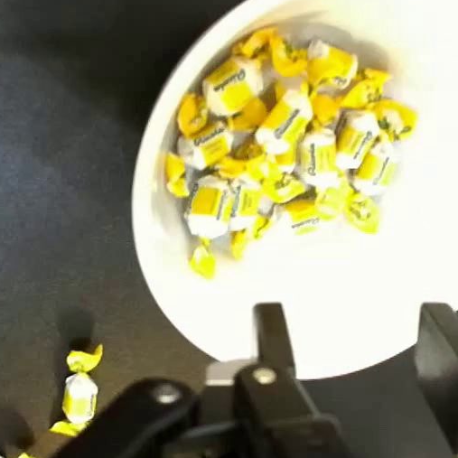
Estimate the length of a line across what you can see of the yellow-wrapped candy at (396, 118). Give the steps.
Physical size ~ 2.1 cm
Edge pixels: (377, 103), (412, 132)
Size in the image = sqrt((412 - 377)**2 + (132 - 103)**2) = 45 px
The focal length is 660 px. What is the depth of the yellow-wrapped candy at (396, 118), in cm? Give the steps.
Distance from the camera = focal length * physical size / size in the image = 660 * 2.1 / 45 = 30.8 cm
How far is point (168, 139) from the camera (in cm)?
26.1
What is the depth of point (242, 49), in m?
0.259
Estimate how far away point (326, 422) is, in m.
0.105
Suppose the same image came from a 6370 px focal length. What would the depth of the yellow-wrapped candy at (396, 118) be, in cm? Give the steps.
Distance from the camera = focal length * physical size / size in the image = 6370 * 2.1 / 45 = 297.3 cm
